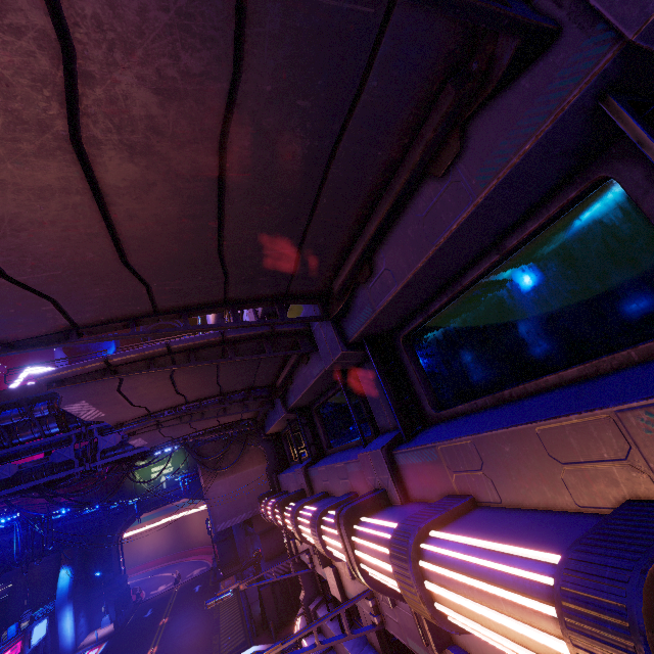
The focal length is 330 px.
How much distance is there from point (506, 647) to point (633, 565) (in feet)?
4.19

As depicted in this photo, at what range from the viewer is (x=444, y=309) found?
412 cm

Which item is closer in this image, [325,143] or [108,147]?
[108,147]

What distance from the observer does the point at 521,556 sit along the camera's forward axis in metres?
2.09

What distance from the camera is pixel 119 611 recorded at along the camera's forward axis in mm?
39188

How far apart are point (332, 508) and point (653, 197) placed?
5.81m

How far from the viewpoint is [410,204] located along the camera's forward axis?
3287mm

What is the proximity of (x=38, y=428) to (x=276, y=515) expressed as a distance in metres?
18.1

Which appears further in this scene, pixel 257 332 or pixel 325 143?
pixel 257 332

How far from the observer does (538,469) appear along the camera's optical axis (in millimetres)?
2592

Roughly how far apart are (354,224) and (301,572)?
436 inches

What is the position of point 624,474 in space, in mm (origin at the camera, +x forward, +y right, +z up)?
(2051, 1868, -926)

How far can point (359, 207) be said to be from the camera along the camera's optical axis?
340 centimetres

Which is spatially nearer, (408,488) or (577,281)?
(577,281)

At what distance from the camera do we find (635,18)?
4.99 feet

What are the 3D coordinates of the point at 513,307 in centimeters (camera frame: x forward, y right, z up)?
(327, 187, 20)

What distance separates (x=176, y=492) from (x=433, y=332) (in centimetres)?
5666

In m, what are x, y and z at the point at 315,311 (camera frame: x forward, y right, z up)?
(5.74, -0.21, 0.28)

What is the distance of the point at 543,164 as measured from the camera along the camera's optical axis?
2311 mm

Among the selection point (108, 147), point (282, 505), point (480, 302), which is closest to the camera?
point (108, 147)

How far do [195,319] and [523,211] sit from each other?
267 ft

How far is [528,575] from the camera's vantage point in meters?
1.92

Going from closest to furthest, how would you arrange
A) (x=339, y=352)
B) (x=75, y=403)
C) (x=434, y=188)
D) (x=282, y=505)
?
(x=434, y=188) → (x=339, y=352) → (x=75, y=403) → (x=282, y=505)
